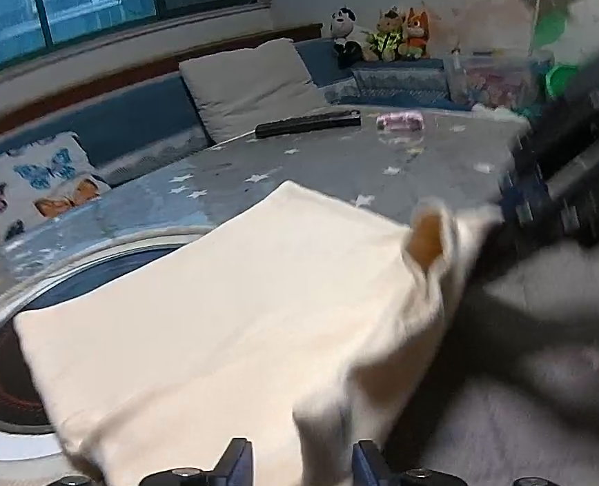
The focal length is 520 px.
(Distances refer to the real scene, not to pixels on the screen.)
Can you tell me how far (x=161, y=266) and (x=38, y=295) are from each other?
0.13 m

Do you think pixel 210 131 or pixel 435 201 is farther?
pixel 210 131

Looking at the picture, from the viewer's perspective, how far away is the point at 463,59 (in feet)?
6.62

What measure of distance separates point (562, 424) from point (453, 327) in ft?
0.31

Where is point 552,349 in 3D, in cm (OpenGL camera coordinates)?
(13.7, -5.3, -24.7)

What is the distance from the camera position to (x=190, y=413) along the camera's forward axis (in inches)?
8.71

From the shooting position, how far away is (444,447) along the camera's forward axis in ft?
0.67

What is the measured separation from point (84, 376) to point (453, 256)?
0.23 meters

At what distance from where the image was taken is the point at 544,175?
22.9 centimetres

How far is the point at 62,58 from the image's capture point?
234.1cm

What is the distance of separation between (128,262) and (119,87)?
2081mm

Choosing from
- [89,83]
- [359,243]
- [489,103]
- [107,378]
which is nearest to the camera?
[107,378]

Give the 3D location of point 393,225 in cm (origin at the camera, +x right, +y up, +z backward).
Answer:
(7.3, 1.4, -39.3)

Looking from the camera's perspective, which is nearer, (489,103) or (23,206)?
(23,206)

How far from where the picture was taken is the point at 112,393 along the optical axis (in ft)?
0.89

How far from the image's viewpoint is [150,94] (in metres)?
2.03

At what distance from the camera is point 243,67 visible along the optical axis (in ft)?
7.26

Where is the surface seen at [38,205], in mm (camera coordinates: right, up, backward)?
(-829, 145, -1488)

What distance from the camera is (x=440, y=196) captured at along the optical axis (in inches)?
18.08

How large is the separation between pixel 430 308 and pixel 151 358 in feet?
0.62

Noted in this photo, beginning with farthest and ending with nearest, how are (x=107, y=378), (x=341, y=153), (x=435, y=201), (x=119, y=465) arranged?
(x=341, y=153) → (x=435, y=201) → (x=107, y=378) → (x=119, y=465)

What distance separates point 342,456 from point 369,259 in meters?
0.22

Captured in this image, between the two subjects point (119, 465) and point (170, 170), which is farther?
point (170, 170)
